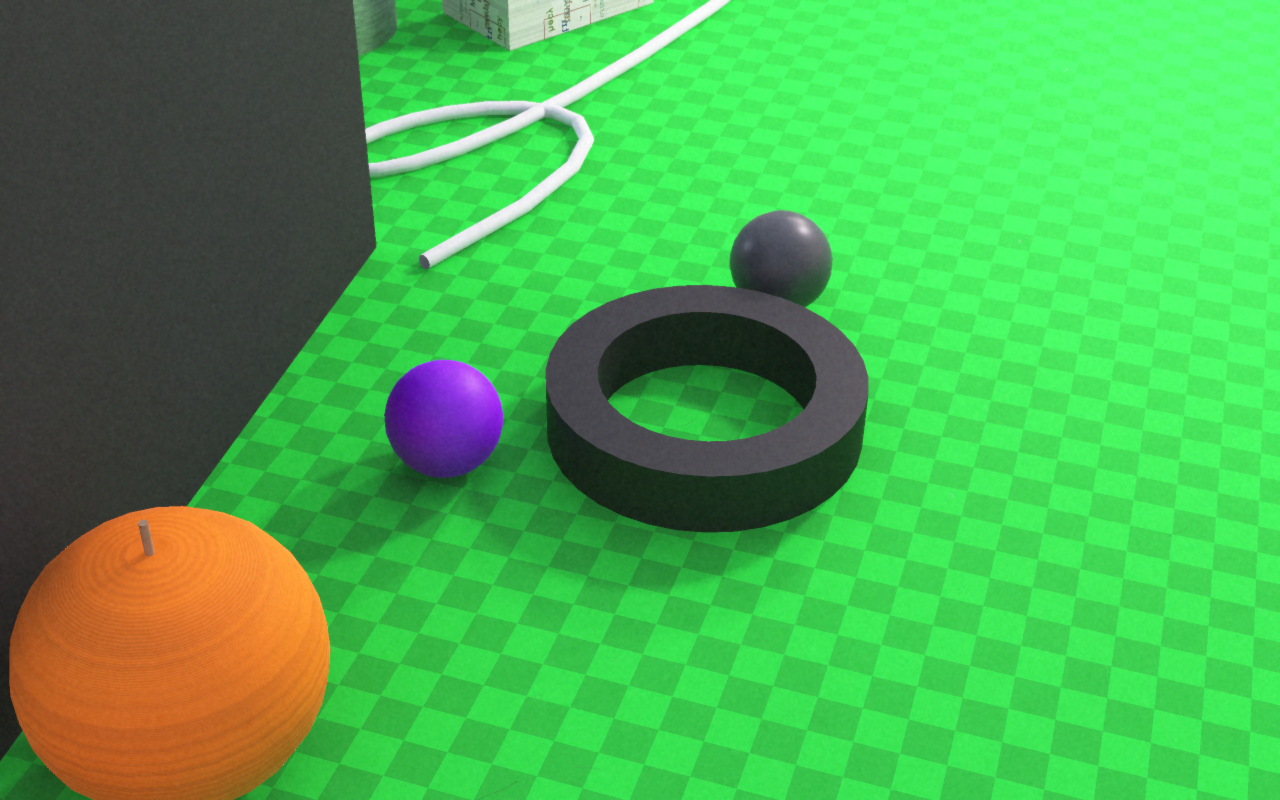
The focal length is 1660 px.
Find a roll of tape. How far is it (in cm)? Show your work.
Pixel: (695, 469)
Endpoints: (546, 409), (866, 409)
Apparent span = 866 - 546 = 320 px
True span: about 10.8 cm
Distance from the camera = focal length * true span / apparent span = 1660 * 10.8 / 320 = 56.0 cm
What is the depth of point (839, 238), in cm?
69.3
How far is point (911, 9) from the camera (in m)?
0.879
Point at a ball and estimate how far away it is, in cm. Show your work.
Pixel: (782, 257)
Endpoints: (734, 240), (831, 268)
Apparent span = sqrt((831 - 734)^2 + (268 - 240)^2) = 101 px
True span: about 3.8 cm
Distance from the camera = focal length * true span / apparent span = 1660 * 3.8 / 101 = 62.5 cm
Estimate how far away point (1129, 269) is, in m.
0.677
